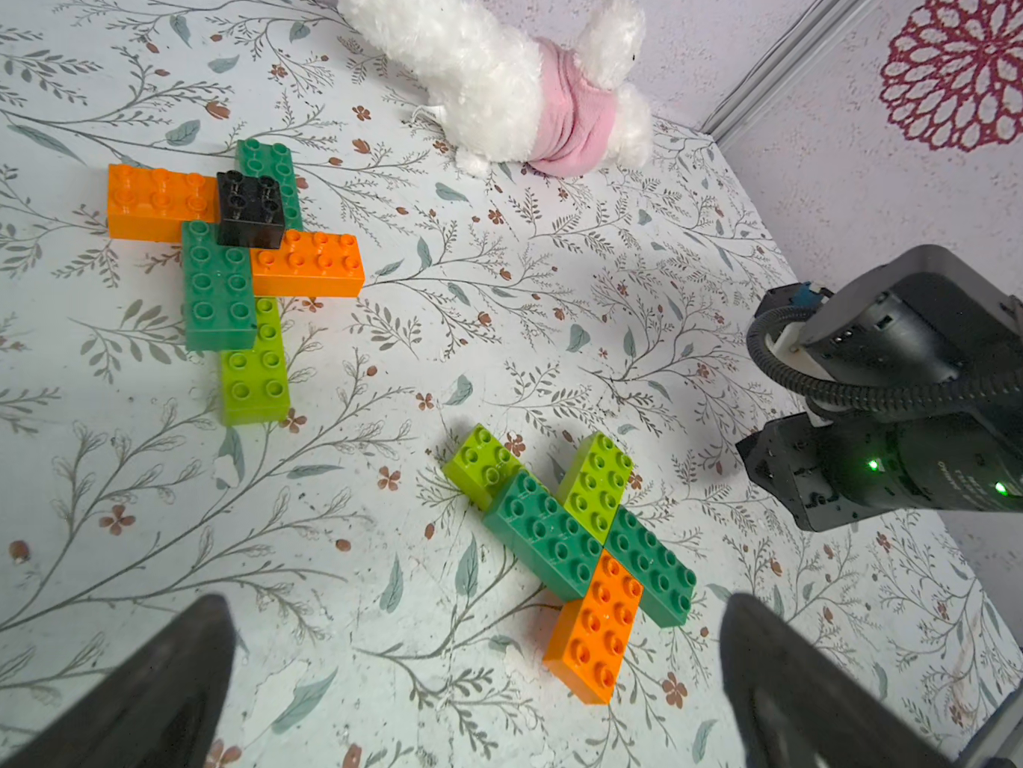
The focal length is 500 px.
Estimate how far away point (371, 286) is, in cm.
35.2
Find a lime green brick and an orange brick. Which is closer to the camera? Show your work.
Lime green brick: pixel (481, 468), depth ≈ 30.2 cm
Orange brick: pixel (586, 646), depth ≈ 25.8 cm
Depths: 25.8 < 30.2
Answer: orange brick
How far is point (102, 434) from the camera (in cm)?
23.8
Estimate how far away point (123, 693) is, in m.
0.070
